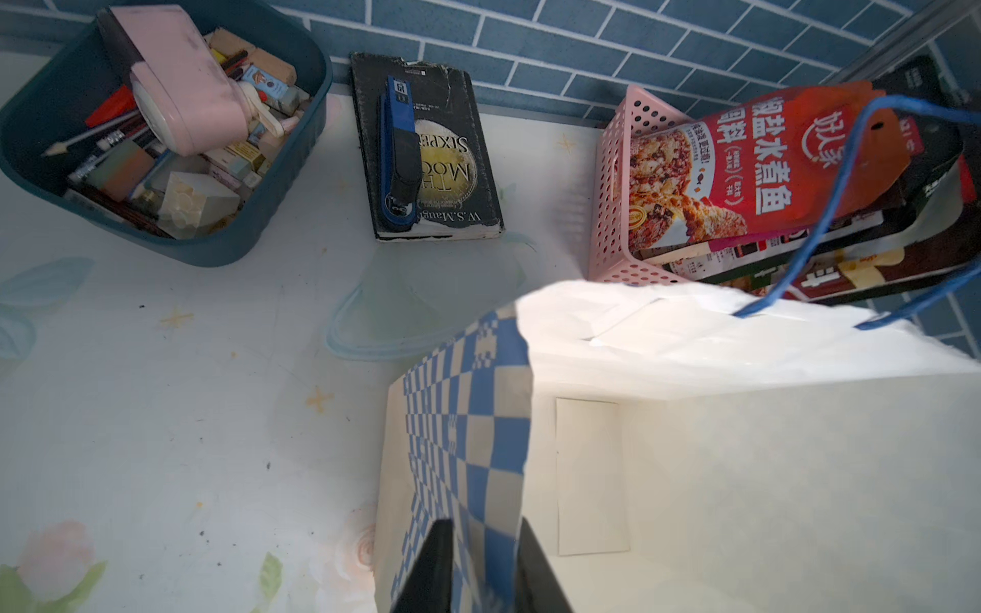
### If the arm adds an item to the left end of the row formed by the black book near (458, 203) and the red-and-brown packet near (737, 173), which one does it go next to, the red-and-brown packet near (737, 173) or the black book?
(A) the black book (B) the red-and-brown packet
(A) the black book

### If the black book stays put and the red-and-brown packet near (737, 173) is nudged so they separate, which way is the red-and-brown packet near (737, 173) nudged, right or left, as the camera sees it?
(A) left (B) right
(B) right

